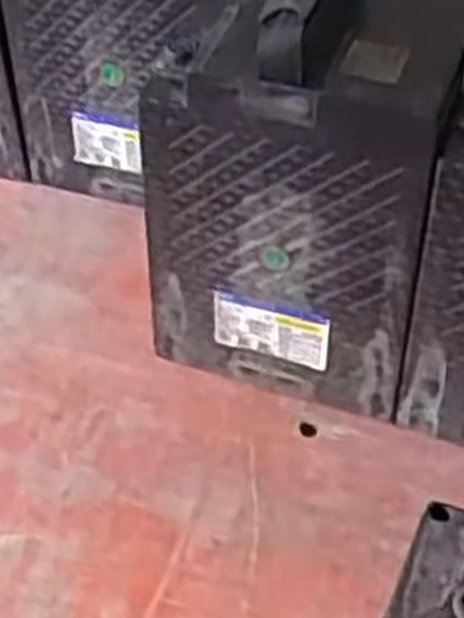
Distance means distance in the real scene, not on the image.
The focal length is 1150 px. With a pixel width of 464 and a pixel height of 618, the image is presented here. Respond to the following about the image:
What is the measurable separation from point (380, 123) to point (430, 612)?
253mm

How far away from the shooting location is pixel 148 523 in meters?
0.74

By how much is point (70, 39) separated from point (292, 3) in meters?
0.26

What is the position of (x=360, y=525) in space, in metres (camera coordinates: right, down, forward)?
(0.081, 0.138, 0.751)

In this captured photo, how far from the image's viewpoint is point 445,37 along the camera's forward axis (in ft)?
2.39

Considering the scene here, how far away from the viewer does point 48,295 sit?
0.88m

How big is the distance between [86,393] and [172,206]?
171 mm

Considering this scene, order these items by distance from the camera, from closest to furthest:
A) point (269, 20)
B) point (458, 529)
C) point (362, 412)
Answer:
point (458, 529)
point (269, 20)
point (362, 412)

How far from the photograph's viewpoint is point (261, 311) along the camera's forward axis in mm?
762

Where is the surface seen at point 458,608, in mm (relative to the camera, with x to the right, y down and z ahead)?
(102, 136, 541)

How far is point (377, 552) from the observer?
0.74 metres

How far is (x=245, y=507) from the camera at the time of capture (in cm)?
75.5

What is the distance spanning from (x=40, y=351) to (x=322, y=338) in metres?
0.22

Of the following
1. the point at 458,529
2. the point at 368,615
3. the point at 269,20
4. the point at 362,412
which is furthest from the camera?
the point at 362,412

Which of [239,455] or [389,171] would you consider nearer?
[389,171]

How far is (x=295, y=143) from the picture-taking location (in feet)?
2.14

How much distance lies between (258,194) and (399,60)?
4.41 inches

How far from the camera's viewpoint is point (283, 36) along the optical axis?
0.63 metres

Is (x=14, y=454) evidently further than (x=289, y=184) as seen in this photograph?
Yes

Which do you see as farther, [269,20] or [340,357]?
[340,357]

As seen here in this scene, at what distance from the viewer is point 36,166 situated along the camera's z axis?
0.95 meters

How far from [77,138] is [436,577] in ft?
1.62

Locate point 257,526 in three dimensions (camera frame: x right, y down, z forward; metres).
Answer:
(0.015, 0.140, 0.746)
